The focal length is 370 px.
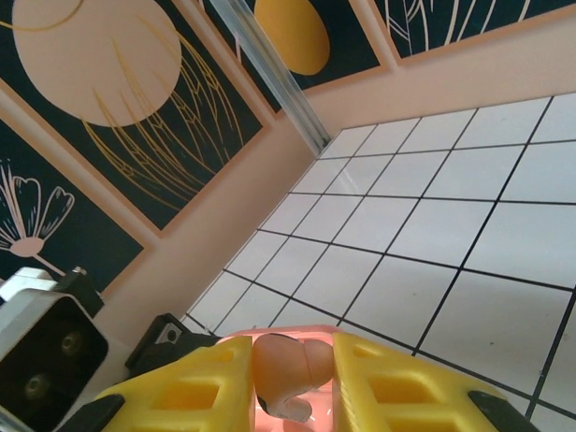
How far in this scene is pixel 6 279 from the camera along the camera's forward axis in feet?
1.80

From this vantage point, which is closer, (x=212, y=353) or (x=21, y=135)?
(x=212, y=353)

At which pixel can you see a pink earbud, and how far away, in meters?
[286,364], 0.091 meters

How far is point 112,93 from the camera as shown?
62.2 cm

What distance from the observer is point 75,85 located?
58.8cm

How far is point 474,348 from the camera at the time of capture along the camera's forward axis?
319 millimetres

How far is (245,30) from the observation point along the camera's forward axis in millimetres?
732

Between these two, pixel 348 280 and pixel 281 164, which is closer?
pixel 348 280

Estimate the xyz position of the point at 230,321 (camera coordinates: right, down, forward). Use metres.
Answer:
(-0.086, 0.157, 0.550)

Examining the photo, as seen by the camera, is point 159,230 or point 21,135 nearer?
point 21,135

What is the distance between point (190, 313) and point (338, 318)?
304 mm

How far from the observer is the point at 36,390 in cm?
13.0

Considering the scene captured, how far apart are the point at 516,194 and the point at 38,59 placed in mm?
688

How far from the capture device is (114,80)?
62.1cm

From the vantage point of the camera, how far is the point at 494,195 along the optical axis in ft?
1.41

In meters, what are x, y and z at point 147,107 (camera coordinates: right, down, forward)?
(-0.251, -0.194, 0.655)

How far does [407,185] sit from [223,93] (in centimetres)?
41.5

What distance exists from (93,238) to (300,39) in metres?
0.52
